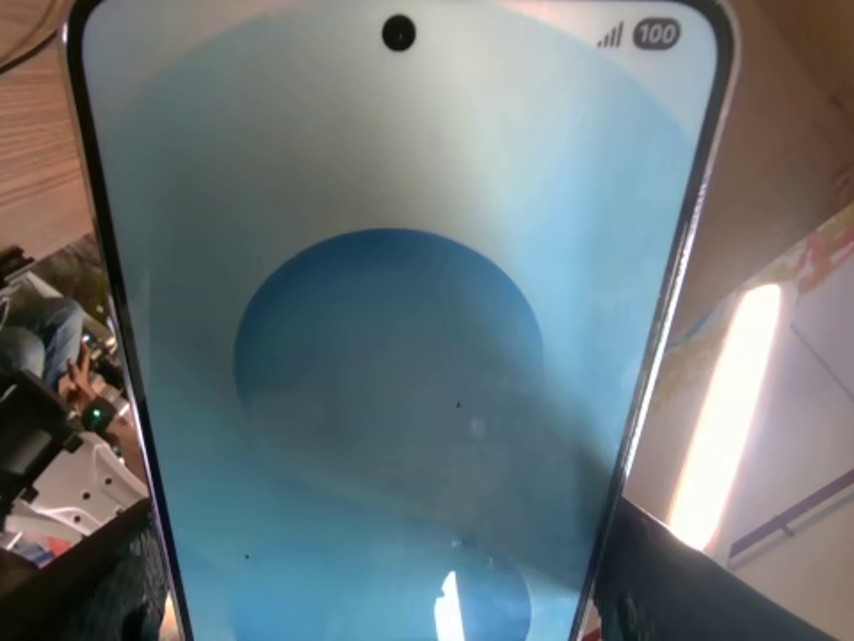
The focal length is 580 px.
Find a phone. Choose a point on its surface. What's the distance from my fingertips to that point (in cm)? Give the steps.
Where the fingertips would meet: pixel (374, 526), depth ≈ 9.5 cm
Phone: pixel (397, 175), depth ≈ 6.5 cm
Forward = object depth - fingertip depth = 6.5 - 9.5 = -3.0 cm
Right of the fingertips ≈ 0.3 cm
Down from the fingertips ≈ -5.0 cm
Distance = sqrt(forward^2 + right^2 + down^2) = sqrt((-3.0)^2 + 0.3^2 + (-5.0)^2) = 5.8 cm
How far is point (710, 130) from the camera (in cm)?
6.4
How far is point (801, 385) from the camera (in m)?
2.296
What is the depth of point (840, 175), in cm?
80.7
